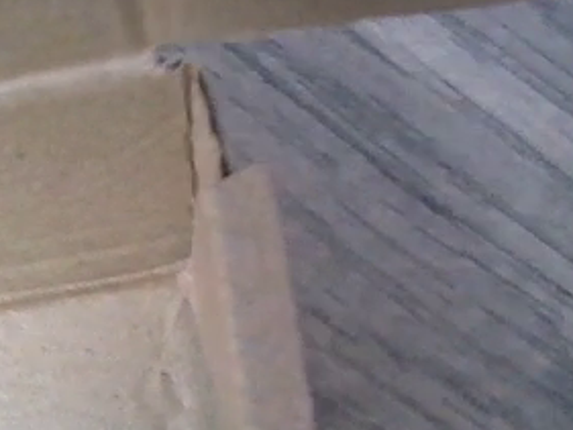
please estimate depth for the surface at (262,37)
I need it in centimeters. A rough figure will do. Approximately 11 centimeters.
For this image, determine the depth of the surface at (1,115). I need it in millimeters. Close to 110 millimeters.
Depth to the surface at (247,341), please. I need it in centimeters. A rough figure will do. Around 10 centimeters.
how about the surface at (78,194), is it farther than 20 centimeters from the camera no
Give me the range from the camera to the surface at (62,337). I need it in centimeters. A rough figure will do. Close to 10 centimeters.
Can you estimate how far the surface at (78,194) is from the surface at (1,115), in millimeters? About 16 millimeters.
